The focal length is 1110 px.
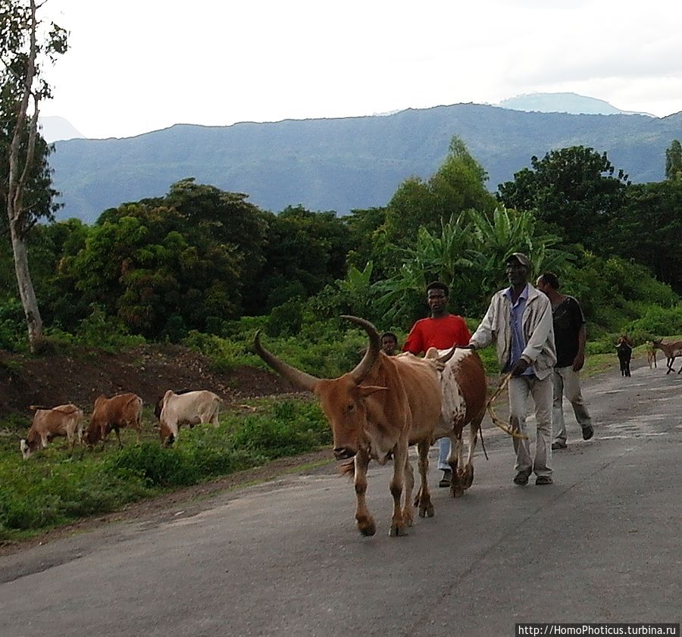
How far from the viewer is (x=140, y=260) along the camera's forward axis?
4075 centimetres

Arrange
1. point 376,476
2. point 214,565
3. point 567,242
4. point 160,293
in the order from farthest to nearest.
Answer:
point 567,242 → point 160,293 → point 376,476 → point 214,565

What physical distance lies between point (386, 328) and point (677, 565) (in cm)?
3070

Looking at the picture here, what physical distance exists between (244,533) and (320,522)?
2.08ft

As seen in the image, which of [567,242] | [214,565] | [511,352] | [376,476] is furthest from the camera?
[567,242]

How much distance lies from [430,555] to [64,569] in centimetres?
308

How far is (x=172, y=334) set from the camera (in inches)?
1586

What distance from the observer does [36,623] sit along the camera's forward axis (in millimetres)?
6703

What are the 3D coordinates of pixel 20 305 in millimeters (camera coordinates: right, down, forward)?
(-10599, -426, 36656)

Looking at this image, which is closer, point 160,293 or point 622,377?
point 622,377

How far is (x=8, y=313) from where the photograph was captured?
3606cm

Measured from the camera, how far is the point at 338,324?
38.3 m

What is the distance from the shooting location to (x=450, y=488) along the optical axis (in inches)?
389

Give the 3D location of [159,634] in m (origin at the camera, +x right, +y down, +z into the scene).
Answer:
(-1.00, 1.74, 6.11)

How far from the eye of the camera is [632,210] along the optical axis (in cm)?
6159

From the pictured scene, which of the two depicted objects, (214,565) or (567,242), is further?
(567,242)

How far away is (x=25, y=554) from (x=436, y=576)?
185 inches

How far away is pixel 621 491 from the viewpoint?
9211 millimetres

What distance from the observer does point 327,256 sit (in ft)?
187

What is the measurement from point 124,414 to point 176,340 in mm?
19228

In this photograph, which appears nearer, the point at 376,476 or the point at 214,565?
the point at 214,565

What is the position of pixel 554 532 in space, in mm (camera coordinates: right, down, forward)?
(1479, 1481, 7676)

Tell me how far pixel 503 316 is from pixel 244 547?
3.22m
